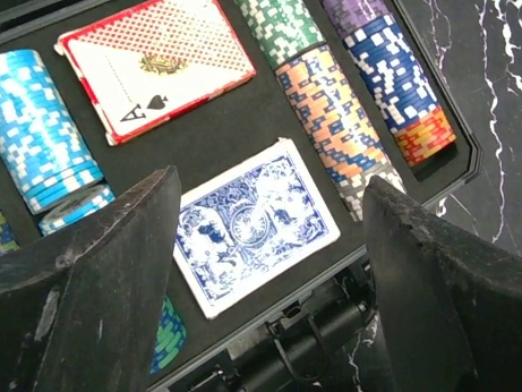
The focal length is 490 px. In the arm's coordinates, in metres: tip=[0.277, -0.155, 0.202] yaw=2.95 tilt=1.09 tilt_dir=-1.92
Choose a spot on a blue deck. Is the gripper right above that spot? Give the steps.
Blue deck: pixel (257, 228)
Where the gripper would land: (202, 199)
Gap right in the image: about 0.031 m
Gap up in the image: about -0.015 m
Image right, in the arm's axes = (cos(yaw), sin(yaw)) = (cos(2.95), sin(2.95)) = (-0.982, 0.190)
Image up, in the arm's axes = (-sin(yaw), cos(yaw)) = (-0.190, -0.982)
Move = gap right * image right + gap up * image up = 0.031 * (-0.982, 0.190) + (-0.015) * (-0.190, -0.982) = (-0.028, 0.021) m
Target = tip + move = (0.277, -0.155) + (-0.028, 0.021) = (0.249, -0.134) m
Length of the move = sqrt((-0.028)^2 + 0.021^2) = 0.035 m
Lined up (within 0.02 m)? 0.035 >= 0.02, so no
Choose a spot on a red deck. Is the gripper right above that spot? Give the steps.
Red deck: pixel (156, 57)
Where the gripper would land: (202, 199)
Gap right in the image: about -0.029 m
Gap up in the image: about 0.079 m
Image right, in the arm's axes = (cos(yaw), sin(yaw)) = (cos(2.95), sin(2.95)) = (-0.982, 0.190)
Image up, in the arm's axes = (-sin(yaw), cos(yaw)) = (-0.190, -0.982)
Move = gap right * image right + gap up * image up = -0.029 * (-0.982, 0.190) + 0.079 * (-0.190, -0.982) = (0.013, -0.083) m
Target = tip + move = (0.277, -0.155) + (0.013, -0.083) = (0.290, -0.238) m
Length of the move = sqrt(0.013^2 + (-0.083)^2) = 0.084 m
Lined up (within 0.02 m)? 0.084 >= 0.02, so no
